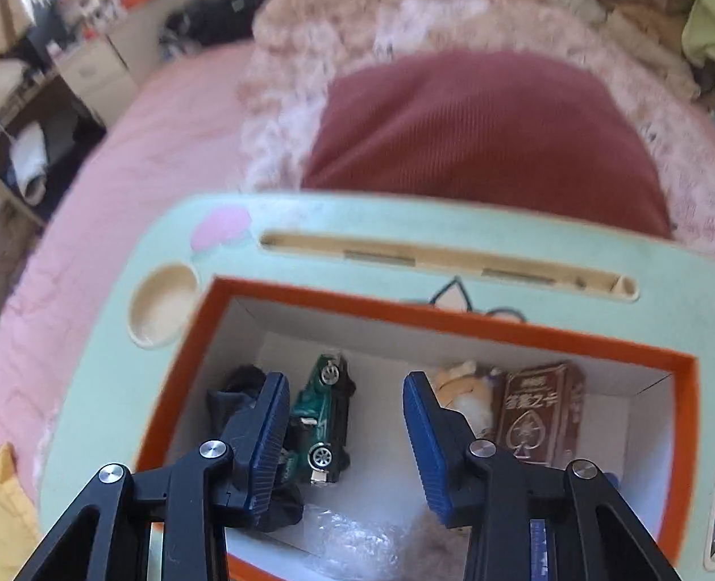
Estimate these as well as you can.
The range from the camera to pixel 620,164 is 21 cm.
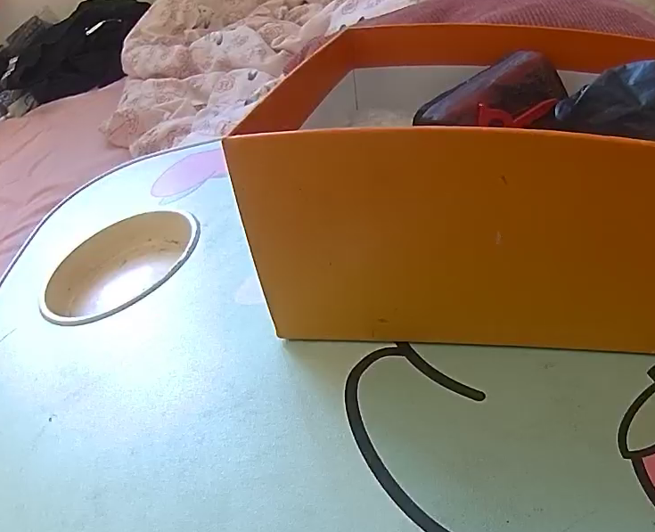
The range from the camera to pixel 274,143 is 13 cm.
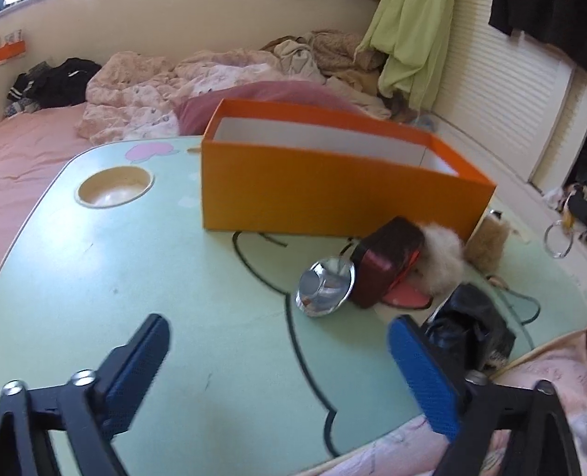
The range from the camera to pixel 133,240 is 18 cm.
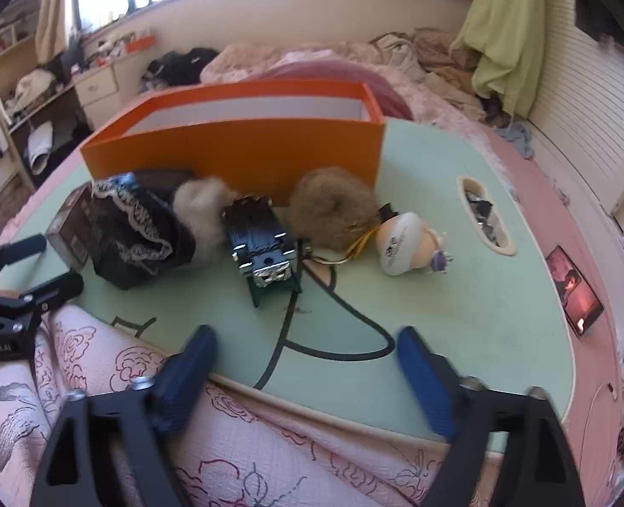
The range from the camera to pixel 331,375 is 11 cm.
